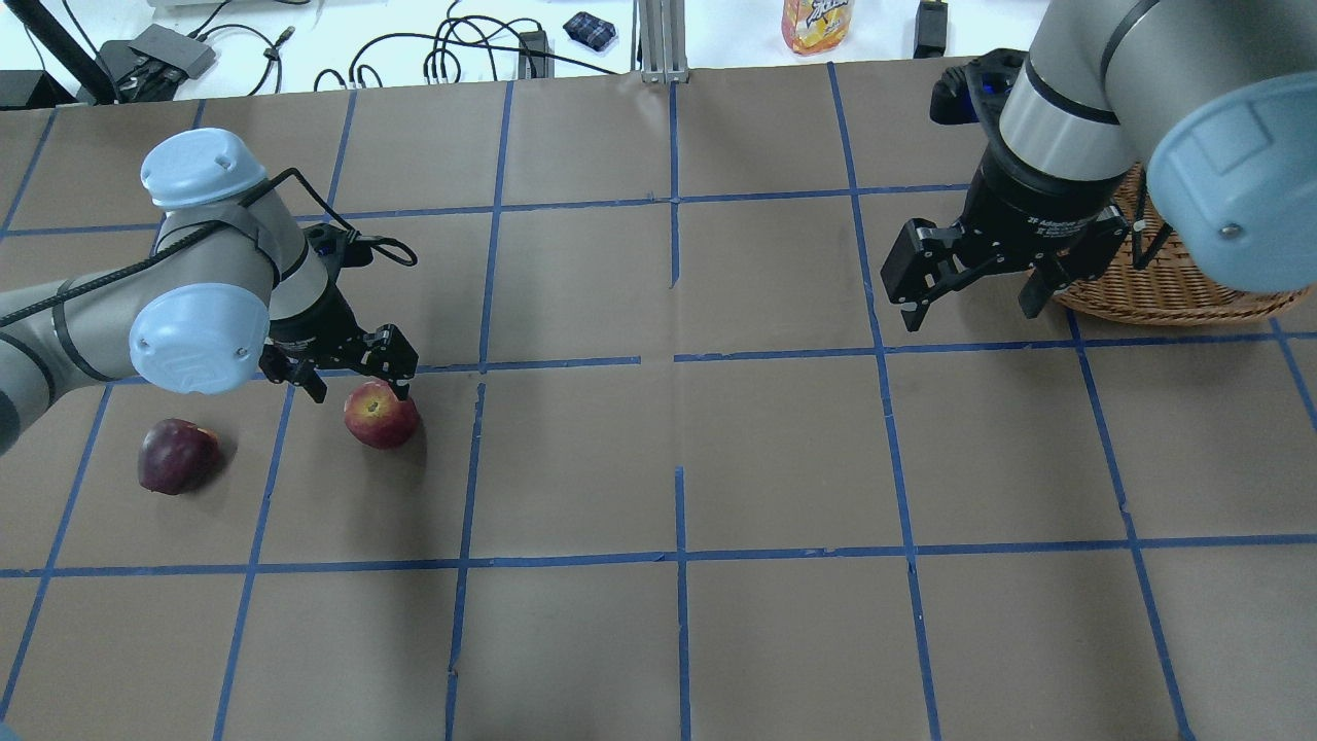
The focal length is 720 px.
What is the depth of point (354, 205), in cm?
101.3
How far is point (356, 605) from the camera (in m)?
0.779
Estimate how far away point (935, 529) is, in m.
0.782
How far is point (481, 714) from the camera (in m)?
0.728
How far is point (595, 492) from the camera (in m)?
0.823
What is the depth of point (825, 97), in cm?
104.0
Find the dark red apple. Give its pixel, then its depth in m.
(175, 456), 0.797 m
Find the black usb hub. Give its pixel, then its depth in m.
(166, 47), 1.235 m
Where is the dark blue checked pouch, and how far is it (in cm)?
(594, 32), 120.8 cm
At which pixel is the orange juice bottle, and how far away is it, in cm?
(807, 25), 114.6 cm
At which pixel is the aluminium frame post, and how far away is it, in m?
(661, 23), 0.975 m
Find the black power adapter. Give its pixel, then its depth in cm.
(929, 25), 115.8 cm
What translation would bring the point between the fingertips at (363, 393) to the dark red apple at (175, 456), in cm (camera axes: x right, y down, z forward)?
-21.5, 7.0, 1.5
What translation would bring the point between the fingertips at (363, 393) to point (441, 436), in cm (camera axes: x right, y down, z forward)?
6.1, 5.4, 8.0
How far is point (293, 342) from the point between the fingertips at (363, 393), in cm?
14.5
